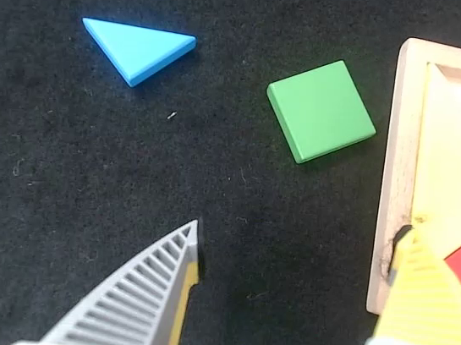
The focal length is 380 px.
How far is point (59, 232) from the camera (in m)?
0.151
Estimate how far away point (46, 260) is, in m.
0.148
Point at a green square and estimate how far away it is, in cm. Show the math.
Location: (321, 110)
Edge pixels: (280, 125), (360, 95)
Apparent size = √((360 - 280)² + (125 - 95)²) = 85 px
Physical size ≈ 3.6 cm
Depth = focal length × physical size / apparent size = 380 × 3.6 / 85 = 16.1 cm
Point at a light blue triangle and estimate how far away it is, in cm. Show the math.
Location: (139, 49)
Edge pixels: (130, 85), (140, 27)
Apparent size = √((140 - 130)² + (85 - 27)²) = 59 px
Physical size ≈ 2.6 cm
Depth = focal length × physical size / apparent size = 380 × 2.6 / 59 = 16.7 cm
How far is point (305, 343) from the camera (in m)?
0.150
